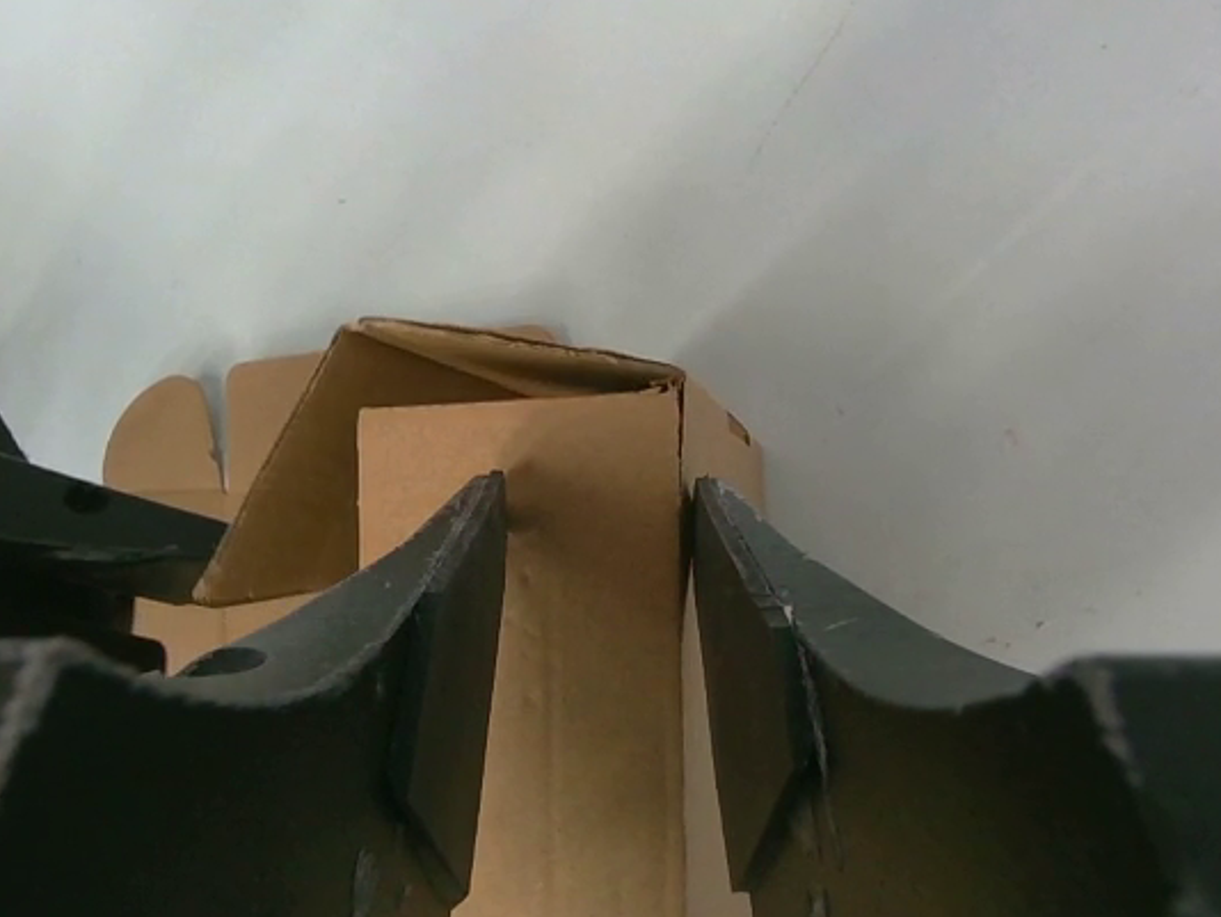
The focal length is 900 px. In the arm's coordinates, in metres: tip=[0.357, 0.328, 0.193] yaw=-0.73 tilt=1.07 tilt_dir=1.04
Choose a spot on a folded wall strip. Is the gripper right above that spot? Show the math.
Folded wall strip: pixel (575, 616)
Going straight down, the gripper lands at: (600, 487)
Offset right in the picture ~ -0.005 m
Offset up in the picture ~ -0.022 m
Picture right, in the arm's axes = (cos(yaw), sin(yaw)) = (cos(-0.73), sin(-0.73)) = (0.745, -0.667)
Picture up, in the arm's axes = (-sin(yaw), cos(yaw)) = (0.667, 0.745)
Move = offset right * picture right + offset up * picture up = -0.005 * (0.745, -0.667) + (-0.022) * (0.667, 0.745) = (-0.018, -0.013) m
Goal = tip + move = (0.357, 0.328) + (-0.018, -0.013) = (0.339, 0.315) m
Length of the move = sqrt((-0.018)**2 + (-0.013)**2) = 0.022 m
Lined up (within 0.02 m)? 0.022 >= 0.02, so no
